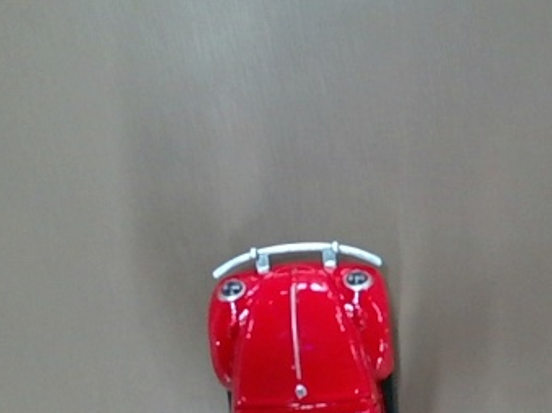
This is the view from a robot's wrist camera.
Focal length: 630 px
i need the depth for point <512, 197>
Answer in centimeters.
It's 16.3 cm away.
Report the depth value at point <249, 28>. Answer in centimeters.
About 17.0 cm from the camera.
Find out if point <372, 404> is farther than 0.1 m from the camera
Yes.
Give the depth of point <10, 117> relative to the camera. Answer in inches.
About 7.0 in from the camera.
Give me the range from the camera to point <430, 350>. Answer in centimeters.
About 16.7 cm.
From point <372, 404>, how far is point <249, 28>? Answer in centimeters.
Estimated: 10.0 cm.
